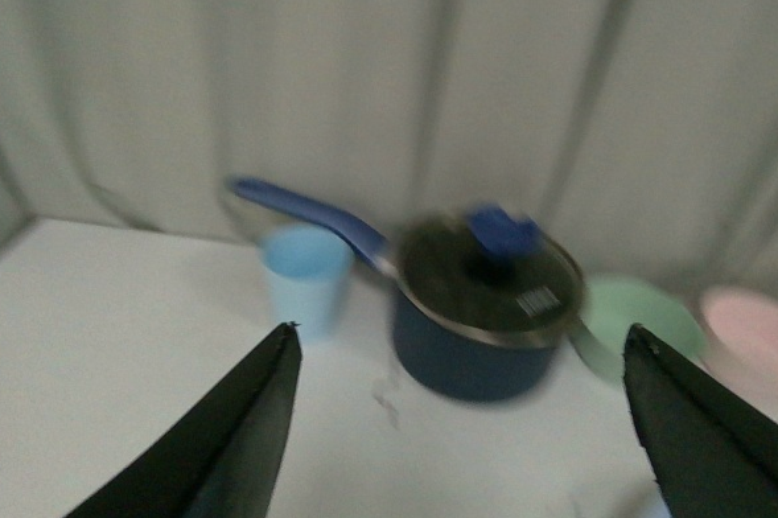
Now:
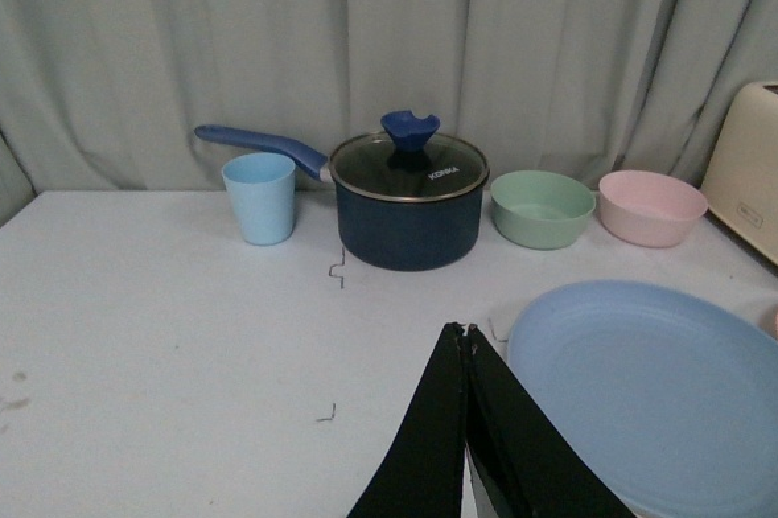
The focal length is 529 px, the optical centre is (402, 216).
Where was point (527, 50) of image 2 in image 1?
[656, 148]
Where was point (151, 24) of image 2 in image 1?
[192, 57]
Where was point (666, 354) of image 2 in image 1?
out of view
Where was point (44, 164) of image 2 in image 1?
[42, 191]
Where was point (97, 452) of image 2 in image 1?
out of view
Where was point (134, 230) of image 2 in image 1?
[140, 292]
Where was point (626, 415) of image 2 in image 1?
out of view
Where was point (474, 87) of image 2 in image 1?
[580, 181]
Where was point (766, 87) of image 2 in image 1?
out of view
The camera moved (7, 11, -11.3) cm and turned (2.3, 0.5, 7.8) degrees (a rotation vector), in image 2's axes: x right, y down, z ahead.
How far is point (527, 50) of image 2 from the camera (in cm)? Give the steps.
Match in image 1: (656, 148)
Lens distortion: small
Without the rotation = (656, 148) rotated by (-2.3, -0.5, -7.8) degrees = (639, 137)
Disparity in x = 639 - 527 = 112 px
Pixels from centre = 639 - 402 = 237 px
Depth = (focal length · move right - pixels from centre · move ahead) / disparity = (529 · 7 - 237 · (-11.3)) / 112 = (3703 - (-2678.1)) / 112 = 6381.1 / 112 = 57.0 cm
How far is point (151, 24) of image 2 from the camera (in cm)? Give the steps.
Match in image 1: (192, 57)
Lens distortion: small
Without the rotation = (192, 57) rotated by (-2.3, -0.5, -7.8) degrees = (171, 109)
Disparity in y = 109 - 24 = 85 px
Pixels from centre = 109 - 216 = -107 px
Depth = (focal length · move down - pixels from centre · move ahead) / disparity = (529 · 11 - (-107) · (-11.3)) / 85 = (5819 - 1209.1) / 85 = 4609.9 / 85 = 54.2 cm
